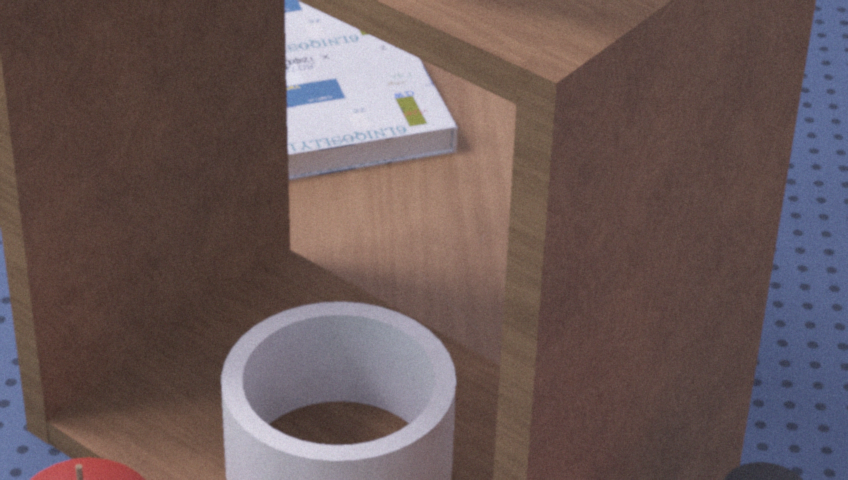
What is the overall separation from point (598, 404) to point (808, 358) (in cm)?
26.1

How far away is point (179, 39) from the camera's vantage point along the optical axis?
0.835m

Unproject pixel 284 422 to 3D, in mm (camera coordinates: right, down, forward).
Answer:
(-58, 76, 874)

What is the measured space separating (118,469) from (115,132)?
0.440ft

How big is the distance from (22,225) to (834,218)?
40.9 cm

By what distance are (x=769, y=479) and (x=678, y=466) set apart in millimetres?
80

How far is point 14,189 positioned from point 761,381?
1.110ft

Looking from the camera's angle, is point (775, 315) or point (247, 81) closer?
point (247, 81)

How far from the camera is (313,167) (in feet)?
3.375

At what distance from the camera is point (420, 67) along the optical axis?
107.8cm

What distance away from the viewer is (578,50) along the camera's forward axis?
594 mm

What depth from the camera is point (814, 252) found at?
993 millimetres

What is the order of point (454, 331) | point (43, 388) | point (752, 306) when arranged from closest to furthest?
point (752, 306), point (43, 388), point (454, 331)

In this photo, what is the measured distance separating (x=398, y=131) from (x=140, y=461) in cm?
25.1

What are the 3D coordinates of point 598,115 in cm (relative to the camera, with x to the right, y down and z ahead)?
(5.1, -3.6, 60.9)

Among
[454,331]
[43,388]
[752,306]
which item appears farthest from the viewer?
[454,331]

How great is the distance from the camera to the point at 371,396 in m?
0.881

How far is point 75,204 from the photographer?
0.827 m

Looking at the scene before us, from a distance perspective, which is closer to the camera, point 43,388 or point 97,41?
point 97,41

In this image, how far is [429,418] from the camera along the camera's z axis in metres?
0.809

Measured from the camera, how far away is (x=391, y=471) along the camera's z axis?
80.1cm

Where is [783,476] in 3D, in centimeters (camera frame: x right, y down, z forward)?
(12.1, 8.0, 70.7)
